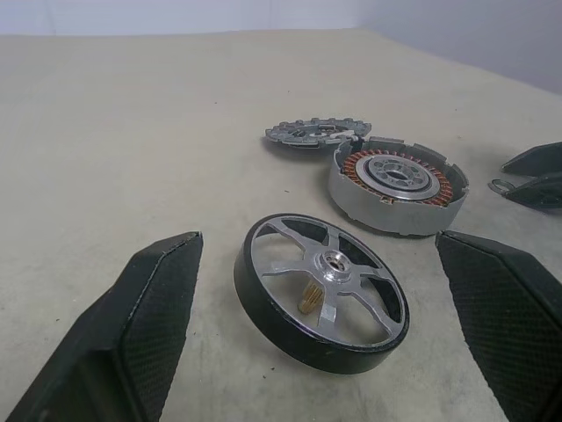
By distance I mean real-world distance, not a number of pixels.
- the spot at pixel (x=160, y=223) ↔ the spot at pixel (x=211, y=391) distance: 10 cm.
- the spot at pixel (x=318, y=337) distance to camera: 11 cm.
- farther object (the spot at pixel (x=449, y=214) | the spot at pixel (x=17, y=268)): The spot at pixel (x=449, y=214).
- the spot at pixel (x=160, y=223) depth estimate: 19 cm.
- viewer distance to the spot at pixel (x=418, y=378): 14 cm.
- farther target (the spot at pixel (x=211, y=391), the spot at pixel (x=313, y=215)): The spot at pixel (x=313, y=215).
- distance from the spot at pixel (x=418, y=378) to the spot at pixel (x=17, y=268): 18 cm.
